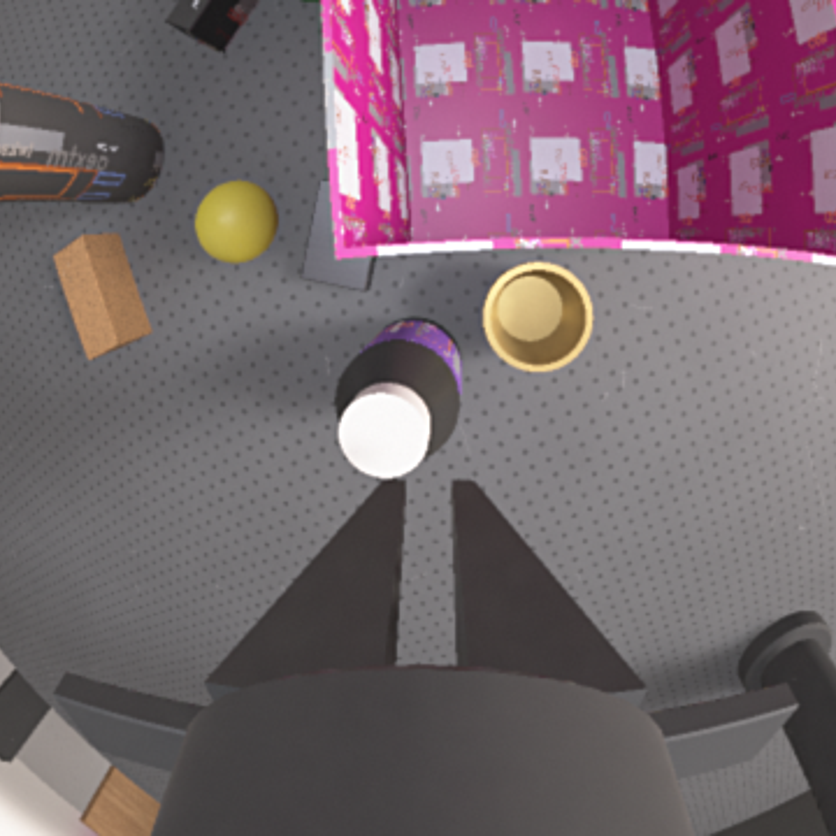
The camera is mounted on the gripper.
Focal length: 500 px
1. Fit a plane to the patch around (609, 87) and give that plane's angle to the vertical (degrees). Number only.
90
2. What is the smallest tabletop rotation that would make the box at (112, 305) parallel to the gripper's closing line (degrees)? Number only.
71
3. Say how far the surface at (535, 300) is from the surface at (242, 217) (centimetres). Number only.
14.9
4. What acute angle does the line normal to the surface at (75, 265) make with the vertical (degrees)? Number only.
1
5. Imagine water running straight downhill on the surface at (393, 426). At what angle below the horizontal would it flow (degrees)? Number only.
0
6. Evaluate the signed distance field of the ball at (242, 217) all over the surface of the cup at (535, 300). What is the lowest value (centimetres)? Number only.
10.9
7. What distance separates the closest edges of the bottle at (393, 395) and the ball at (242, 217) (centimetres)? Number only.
7.2
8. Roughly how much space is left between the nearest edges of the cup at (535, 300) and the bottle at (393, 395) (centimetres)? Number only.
1.7
